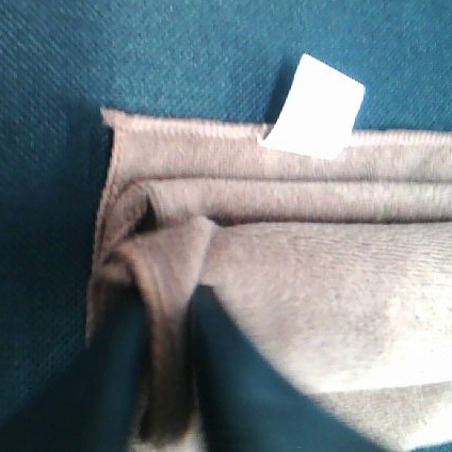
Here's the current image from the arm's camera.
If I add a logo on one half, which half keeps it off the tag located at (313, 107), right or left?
Left
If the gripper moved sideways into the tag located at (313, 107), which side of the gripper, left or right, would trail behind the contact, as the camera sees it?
Left
